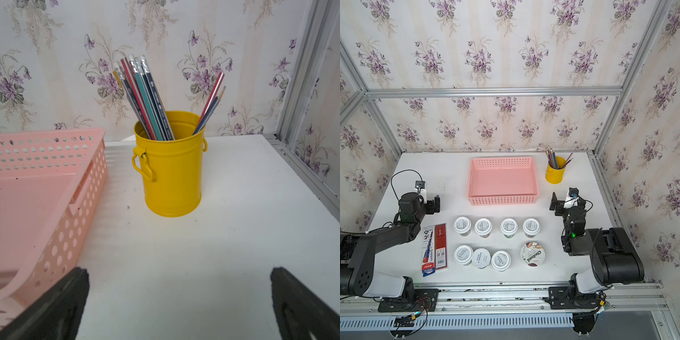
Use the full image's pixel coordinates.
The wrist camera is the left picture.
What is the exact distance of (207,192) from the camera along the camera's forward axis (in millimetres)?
315

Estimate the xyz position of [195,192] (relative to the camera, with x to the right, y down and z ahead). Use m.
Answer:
(0.038, 0.031, 0.276)

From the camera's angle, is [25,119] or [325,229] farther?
[25,119]

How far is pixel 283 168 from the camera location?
1.181ft

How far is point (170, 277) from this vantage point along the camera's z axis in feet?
0.69

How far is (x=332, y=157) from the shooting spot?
1.199ft

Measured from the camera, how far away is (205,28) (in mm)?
393

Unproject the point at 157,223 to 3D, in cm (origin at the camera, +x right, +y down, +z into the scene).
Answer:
(-1.7, 7.0, 27.1)

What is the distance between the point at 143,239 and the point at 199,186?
0.345 ft

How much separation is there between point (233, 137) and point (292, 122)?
151 millimetres

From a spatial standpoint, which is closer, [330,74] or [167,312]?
[167,312]

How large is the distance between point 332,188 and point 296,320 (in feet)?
1.30

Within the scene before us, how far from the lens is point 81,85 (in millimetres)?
450

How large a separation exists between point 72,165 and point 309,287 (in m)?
0.38

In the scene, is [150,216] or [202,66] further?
[202,66]

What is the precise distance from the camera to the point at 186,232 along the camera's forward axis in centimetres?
25.6

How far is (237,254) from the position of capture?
0.747ft

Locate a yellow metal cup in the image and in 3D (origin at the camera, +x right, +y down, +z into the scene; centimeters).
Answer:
(171, 177), at (0.3, 0.8, 24.3)
